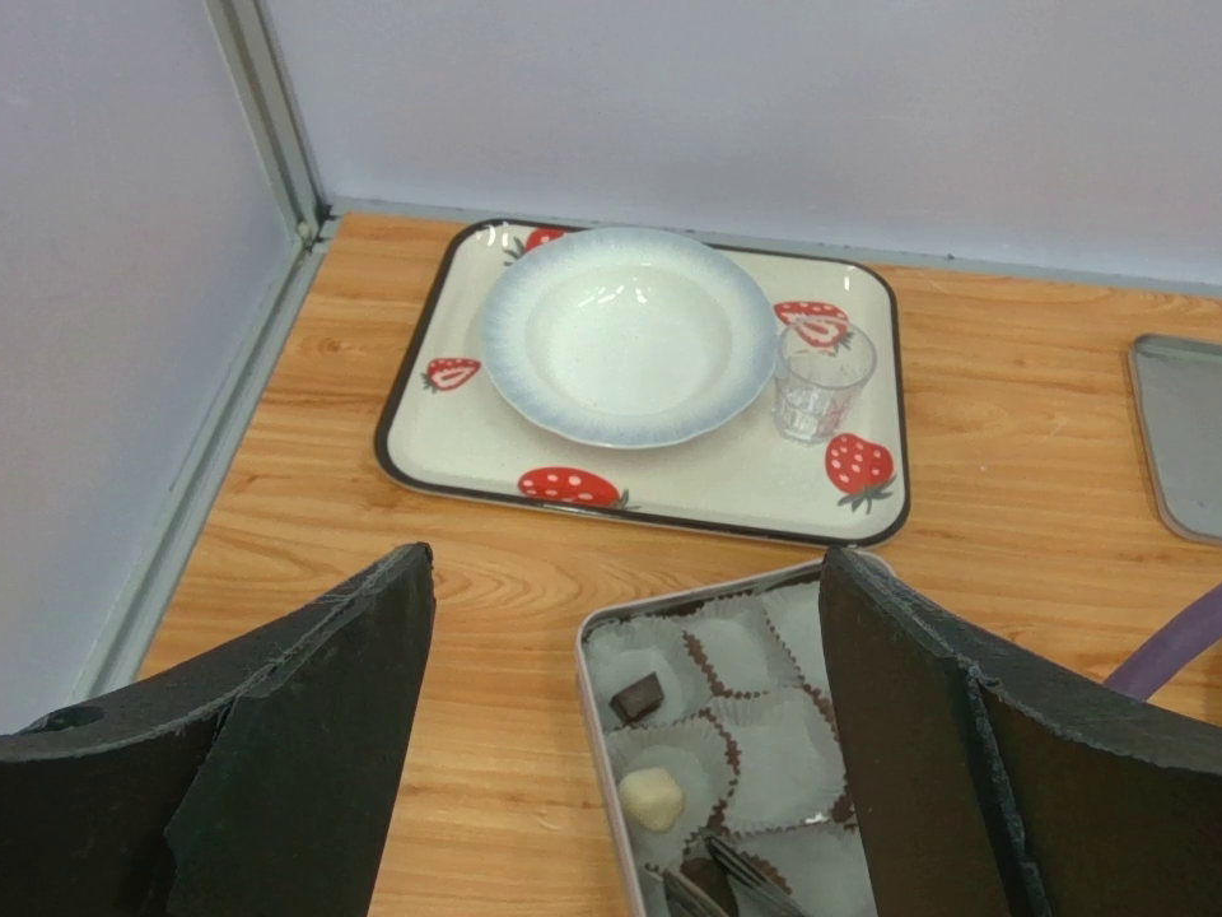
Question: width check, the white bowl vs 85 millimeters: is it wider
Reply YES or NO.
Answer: YES

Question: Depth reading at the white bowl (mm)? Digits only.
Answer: 618

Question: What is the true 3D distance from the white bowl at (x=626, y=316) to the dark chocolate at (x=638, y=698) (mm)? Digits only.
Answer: 293

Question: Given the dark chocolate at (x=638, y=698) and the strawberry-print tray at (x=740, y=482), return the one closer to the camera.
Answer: dark chocolate

